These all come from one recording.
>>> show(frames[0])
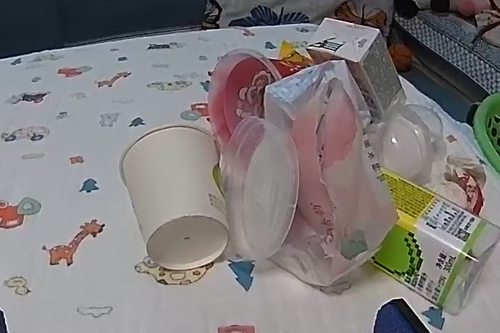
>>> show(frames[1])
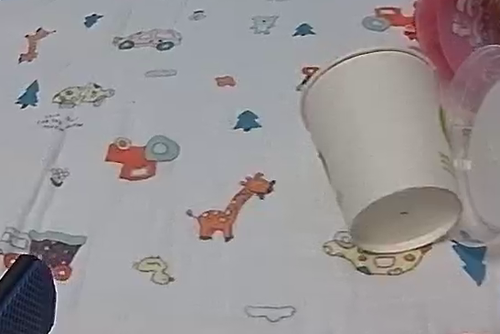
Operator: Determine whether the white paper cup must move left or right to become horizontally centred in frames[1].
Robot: Left
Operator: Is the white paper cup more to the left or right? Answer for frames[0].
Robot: Left
